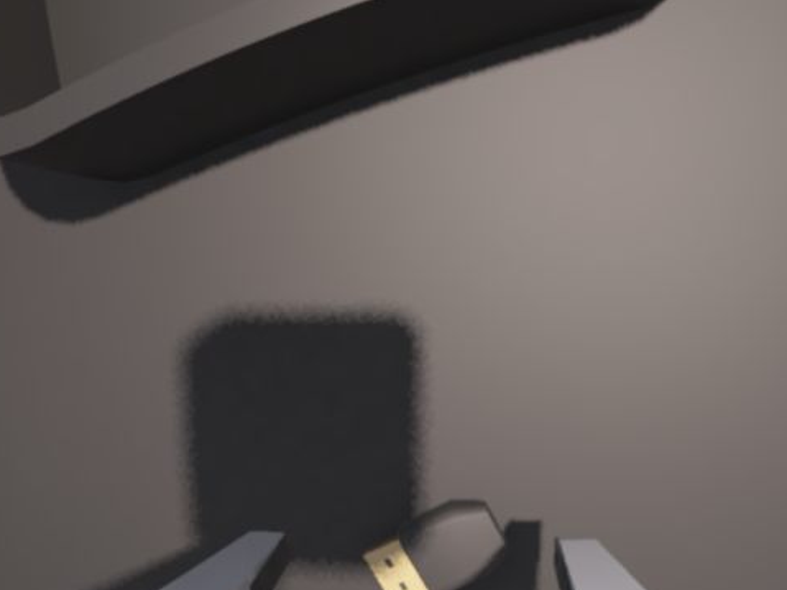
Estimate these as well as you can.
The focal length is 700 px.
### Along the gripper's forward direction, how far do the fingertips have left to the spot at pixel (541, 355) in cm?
3.2

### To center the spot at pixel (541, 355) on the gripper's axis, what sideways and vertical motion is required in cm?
2.2 to the right, then 2.9 up

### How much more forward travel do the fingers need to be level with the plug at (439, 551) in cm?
2.3

